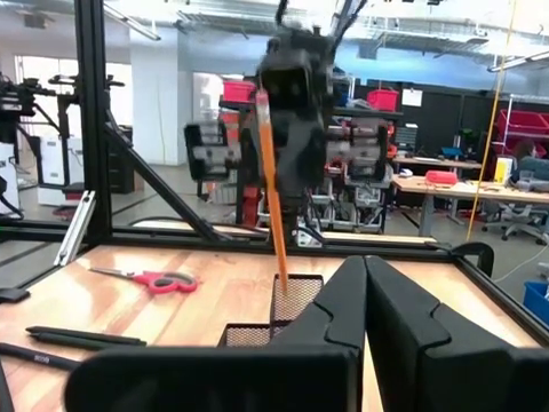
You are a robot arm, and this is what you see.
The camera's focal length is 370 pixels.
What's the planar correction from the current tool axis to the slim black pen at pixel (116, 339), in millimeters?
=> Left 251mm and down 234mm
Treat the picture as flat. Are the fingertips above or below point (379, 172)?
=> Below
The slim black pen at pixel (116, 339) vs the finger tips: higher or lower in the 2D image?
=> Lower
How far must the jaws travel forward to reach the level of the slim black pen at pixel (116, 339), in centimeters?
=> 24.5cm
